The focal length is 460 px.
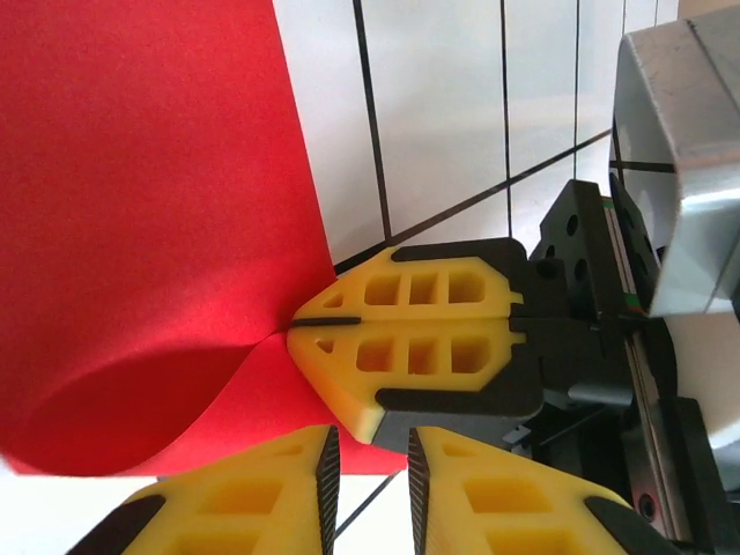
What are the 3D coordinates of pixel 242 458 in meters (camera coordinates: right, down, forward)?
(-0.021, 0.029, 0.075)

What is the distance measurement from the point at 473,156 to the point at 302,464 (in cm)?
17.0

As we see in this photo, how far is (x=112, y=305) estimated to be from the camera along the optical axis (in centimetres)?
10.1

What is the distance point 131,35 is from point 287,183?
5.0 centimetres

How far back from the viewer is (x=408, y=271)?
13.4cm

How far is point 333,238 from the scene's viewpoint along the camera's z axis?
151 millimetres

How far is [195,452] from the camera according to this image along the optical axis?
0.356 feet

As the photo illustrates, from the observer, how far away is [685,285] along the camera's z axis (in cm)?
8.9

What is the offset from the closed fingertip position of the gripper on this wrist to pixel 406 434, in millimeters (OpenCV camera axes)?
(9, 7, 27)

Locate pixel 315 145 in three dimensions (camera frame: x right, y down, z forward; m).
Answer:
(-0.016, -0.041, 0.139)

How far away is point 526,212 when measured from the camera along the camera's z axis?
26.1 centimetres

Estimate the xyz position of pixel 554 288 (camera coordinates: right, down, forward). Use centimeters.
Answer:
(5.1, 0.2, 12.4)

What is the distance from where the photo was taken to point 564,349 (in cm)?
11.0

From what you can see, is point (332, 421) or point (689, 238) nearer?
point (689, 238)

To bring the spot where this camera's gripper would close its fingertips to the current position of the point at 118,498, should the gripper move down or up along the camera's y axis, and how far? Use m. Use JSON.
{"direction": "down", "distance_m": 0.019}

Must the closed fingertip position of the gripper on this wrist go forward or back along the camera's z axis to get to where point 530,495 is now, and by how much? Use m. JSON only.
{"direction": "back", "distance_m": 0.026}

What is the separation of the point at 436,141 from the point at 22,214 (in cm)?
14.3

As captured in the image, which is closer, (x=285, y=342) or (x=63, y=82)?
(x=63, y=82)

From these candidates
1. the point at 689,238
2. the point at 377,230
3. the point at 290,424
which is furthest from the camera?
the point at 377,230

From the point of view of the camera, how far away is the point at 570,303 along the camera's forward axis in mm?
130

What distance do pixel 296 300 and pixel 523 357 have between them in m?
0.07

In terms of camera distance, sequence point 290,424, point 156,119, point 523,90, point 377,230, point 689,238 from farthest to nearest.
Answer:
1. point 523,90
2. point 377,230
3. point 290,424
4. point 156,119
5. point 689,238

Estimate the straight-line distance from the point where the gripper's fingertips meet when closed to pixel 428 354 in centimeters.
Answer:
3.5

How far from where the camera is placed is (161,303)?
109mm

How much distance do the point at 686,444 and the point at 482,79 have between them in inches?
6.53

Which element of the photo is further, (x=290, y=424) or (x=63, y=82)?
(x=290, y=424)

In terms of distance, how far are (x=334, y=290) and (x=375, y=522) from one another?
0.12 meters
